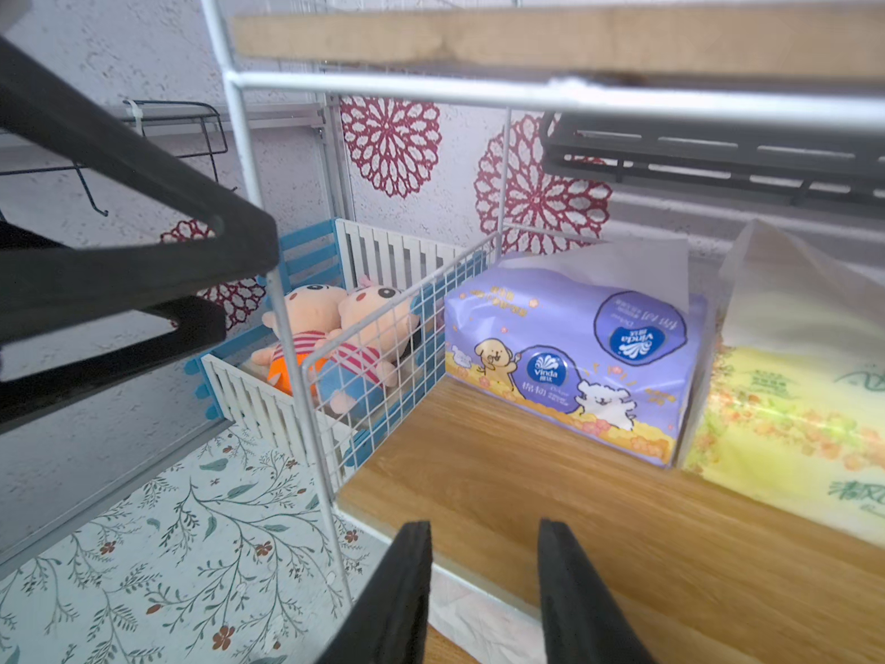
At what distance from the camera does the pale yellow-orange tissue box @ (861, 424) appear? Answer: 144 millimetres.
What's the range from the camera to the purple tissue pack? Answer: 191 millimetres.
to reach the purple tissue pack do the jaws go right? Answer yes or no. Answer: Yes.
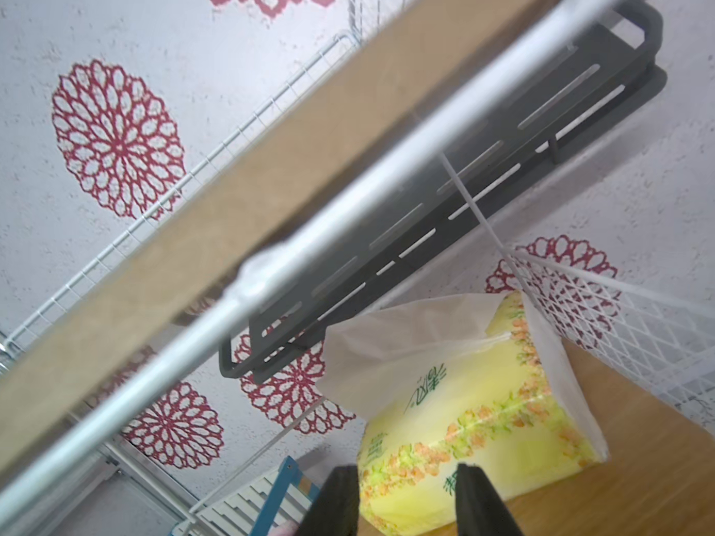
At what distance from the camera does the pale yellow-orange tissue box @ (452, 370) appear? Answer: 191 millimetres.
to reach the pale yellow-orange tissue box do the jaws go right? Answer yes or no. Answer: Yes.
